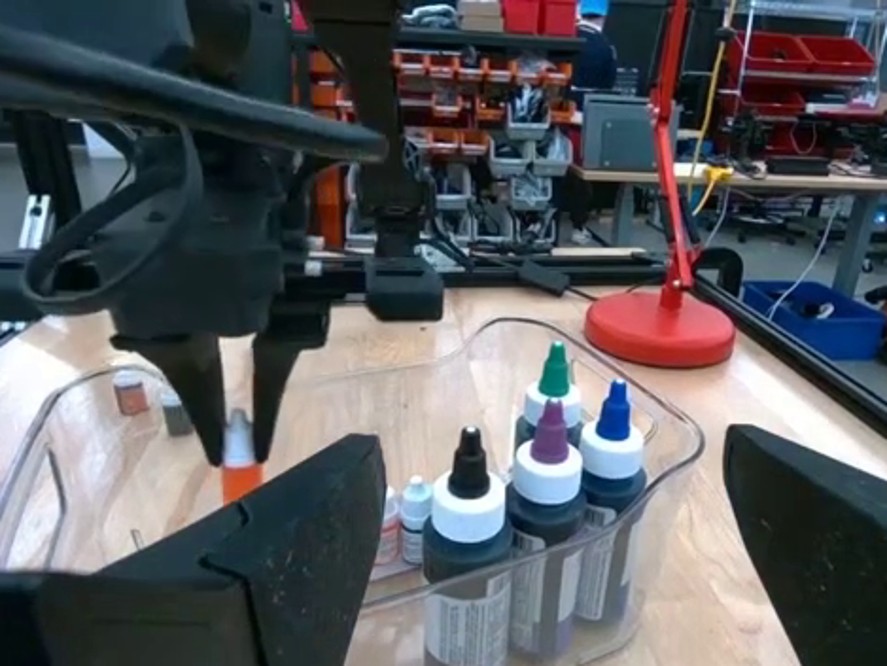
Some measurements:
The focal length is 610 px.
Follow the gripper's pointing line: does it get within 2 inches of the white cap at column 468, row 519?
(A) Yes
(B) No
(B)
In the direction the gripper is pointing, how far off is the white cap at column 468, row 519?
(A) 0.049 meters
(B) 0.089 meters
(B)
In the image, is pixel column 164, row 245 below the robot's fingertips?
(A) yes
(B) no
(B)
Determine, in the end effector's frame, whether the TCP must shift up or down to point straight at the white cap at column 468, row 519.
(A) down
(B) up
(A)
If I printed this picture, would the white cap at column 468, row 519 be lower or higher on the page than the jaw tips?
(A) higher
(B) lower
(B)
